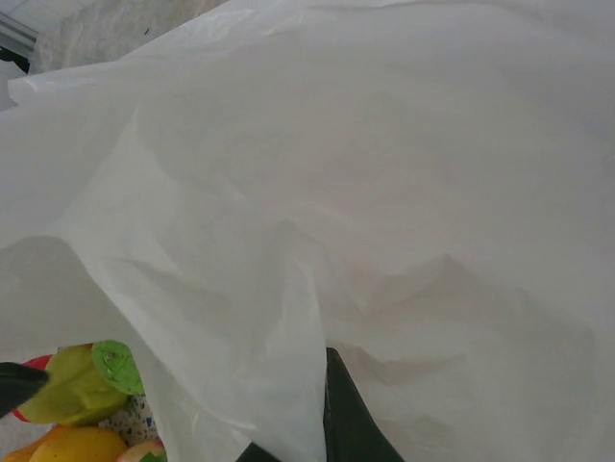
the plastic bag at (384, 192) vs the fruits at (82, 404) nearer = plastic bag
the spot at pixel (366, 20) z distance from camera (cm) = 26
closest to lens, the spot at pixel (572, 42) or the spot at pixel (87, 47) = spot at pixel (572, 42)
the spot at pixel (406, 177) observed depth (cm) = 24
